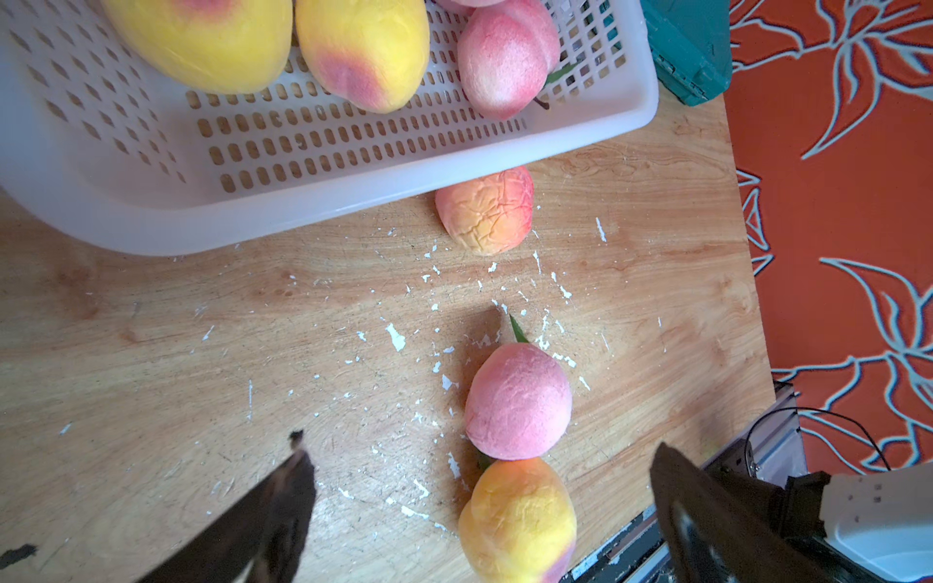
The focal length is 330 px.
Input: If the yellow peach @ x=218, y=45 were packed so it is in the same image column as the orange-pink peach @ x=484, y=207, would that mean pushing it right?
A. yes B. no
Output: A. yes
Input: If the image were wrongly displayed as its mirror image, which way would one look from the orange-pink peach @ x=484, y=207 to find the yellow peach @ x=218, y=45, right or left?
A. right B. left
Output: A. right
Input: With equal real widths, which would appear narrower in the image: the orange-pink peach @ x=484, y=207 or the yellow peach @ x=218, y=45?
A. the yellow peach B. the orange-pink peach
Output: B. the orange-pink peach
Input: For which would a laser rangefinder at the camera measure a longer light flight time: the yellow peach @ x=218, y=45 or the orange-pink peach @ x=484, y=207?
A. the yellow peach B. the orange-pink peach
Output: B. the orange-pink peach
